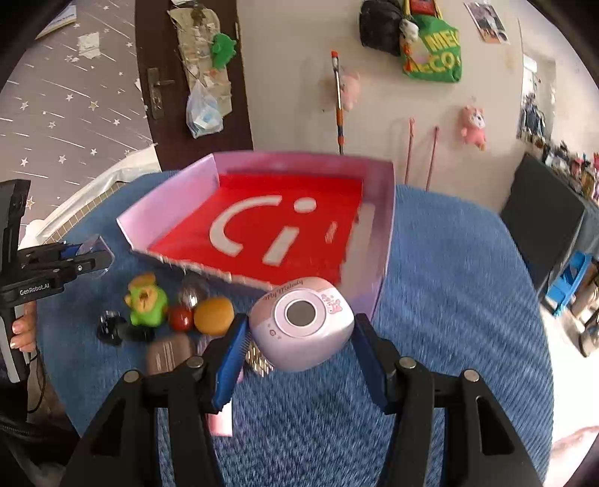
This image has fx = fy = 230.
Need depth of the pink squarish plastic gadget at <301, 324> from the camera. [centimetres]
About 10.0 centimetres
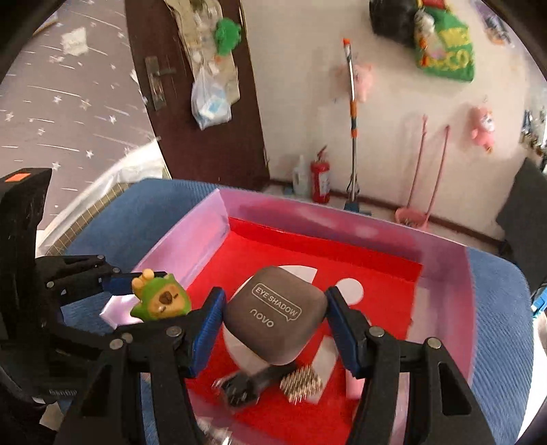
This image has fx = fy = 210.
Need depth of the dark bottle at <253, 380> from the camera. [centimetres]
About 14.4 centimetres
